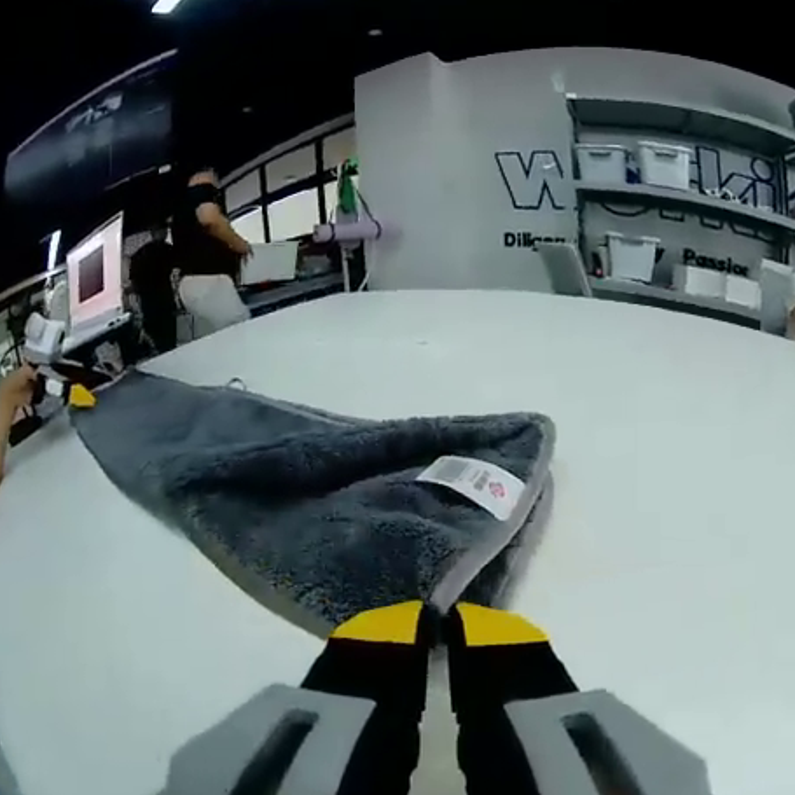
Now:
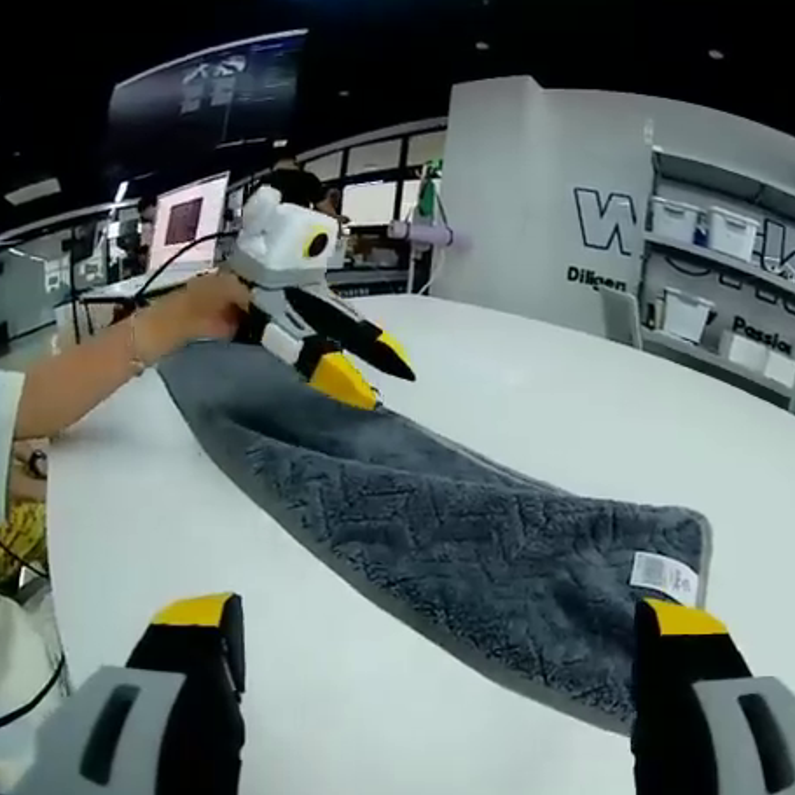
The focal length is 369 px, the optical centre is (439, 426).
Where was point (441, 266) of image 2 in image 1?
[374, 260]
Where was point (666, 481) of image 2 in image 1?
[644, 438]
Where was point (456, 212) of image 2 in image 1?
[379, 204]
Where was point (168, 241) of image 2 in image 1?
[82, 298]
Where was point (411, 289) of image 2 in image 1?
[348, 289]
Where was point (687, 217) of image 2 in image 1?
[614, 157]
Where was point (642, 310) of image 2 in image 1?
[586, 260]
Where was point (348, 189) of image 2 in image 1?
[273, 206]
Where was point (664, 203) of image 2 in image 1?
[588, 148]
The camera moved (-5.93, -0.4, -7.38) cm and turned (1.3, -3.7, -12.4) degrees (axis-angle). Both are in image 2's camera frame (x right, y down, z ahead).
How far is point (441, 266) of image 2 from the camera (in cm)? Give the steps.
Same point in image 1: (374, 260)
Lens distortion: too large to triangulate
Depth ≈ 286.0 cm
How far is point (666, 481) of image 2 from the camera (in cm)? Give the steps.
Same point in image 1: (644, 438)
Lens distortion: too large to triangulate
Depth ≈ 31.7 cm
